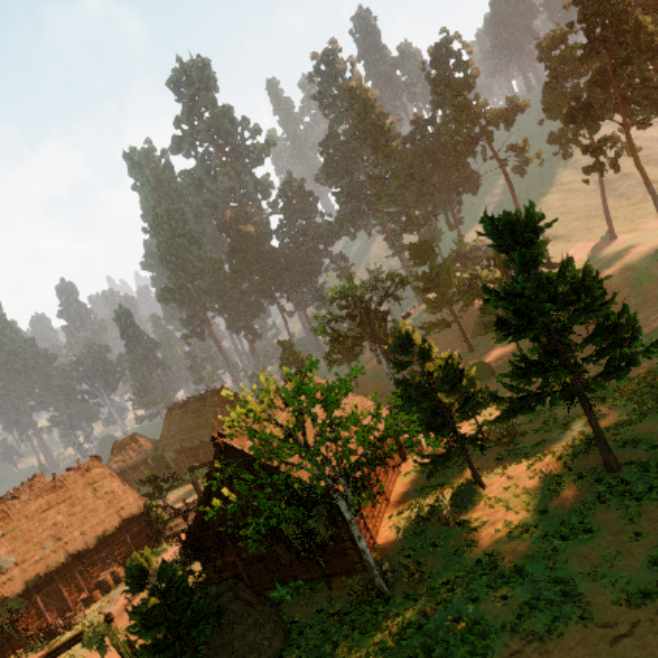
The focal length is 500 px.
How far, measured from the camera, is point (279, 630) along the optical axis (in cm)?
1918

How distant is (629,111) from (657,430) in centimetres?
3752

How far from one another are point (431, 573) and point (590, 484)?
7386mm

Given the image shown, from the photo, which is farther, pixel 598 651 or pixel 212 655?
pixel 212 655

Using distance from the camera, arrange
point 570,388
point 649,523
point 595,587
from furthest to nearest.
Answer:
point 570,388, point 649,523, point 595,587

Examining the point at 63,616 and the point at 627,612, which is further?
the point at 63,616

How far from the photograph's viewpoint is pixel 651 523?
53.7 ft

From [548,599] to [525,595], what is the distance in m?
0.87

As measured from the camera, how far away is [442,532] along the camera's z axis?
857 inches

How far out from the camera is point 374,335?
48.9 meters

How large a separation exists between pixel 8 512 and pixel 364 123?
62.2 meters

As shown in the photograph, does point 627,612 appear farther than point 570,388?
No

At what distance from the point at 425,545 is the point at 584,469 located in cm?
753

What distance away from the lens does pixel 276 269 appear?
262ft

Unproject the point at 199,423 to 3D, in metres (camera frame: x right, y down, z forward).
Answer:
(-15.17, 11.30, 58.01)

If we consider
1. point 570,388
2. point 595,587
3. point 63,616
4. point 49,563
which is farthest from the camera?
point 49,563

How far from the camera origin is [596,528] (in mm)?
17373

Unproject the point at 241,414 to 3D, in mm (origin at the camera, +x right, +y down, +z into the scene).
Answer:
(-2912, 2907, 16534)

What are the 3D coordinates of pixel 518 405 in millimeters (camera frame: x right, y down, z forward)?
(7760, 3157, 20077)

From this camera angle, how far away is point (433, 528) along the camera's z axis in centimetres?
2242

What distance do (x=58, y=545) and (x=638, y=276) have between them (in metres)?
50.7

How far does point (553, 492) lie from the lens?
67.3 feet

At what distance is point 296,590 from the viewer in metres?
22.0
